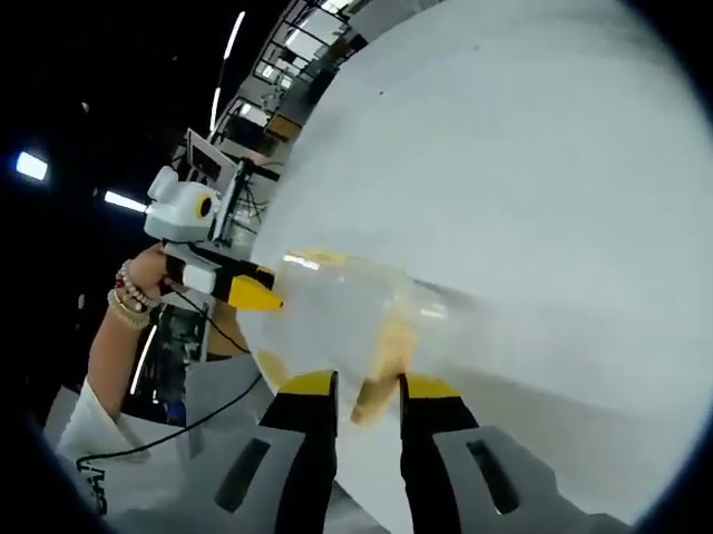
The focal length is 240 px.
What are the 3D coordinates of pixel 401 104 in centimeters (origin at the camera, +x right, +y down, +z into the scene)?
(5.6, -26.0, 29.7)

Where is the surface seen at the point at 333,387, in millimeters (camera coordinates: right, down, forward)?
(-14, 51, 94)

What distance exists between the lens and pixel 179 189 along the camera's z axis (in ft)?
0.576

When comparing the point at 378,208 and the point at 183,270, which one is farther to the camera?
the point at 378,208

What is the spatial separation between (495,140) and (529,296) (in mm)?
140

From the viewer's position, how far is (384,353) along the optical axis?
0.115 metres

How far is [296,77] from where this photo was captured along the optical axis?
331.8 cm

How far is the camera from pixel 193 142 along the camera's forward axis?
1.921 feet

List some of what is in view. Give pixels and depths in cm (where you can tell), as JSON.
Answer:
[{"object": "yellow latch", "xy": [384, 362], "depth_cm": 11.4}, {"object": "container", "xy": [334, 312]}]

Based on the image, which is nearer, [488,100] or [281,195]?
[488,100]

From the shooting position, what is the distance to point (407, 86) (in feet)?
0.994

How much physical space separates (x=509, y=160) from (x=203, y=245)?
33.1cm

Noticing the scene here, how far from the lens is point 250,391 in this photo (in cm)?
38.0

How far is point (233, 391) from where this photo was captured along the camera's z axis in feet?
1.199

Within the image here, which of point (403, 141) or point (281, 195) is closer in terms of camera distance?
point (403, 141)

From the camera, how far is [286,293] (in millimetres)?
203

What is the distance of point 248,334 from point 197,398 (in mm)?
232

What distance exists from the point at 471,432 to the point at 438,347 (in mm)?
107
